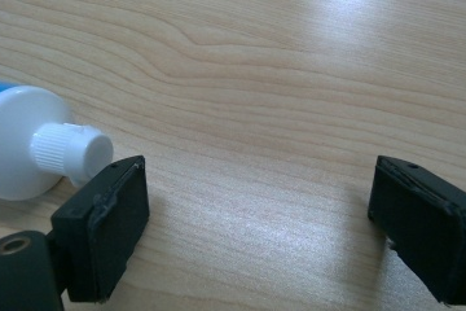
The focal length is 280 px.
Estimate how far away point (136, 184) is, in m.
0.081
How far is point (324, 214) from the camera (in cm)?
10.3
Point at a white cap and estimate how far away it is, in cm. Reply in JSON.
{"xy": [71, 148], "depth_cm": 8.3}
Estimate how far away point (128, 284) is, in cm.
9.3
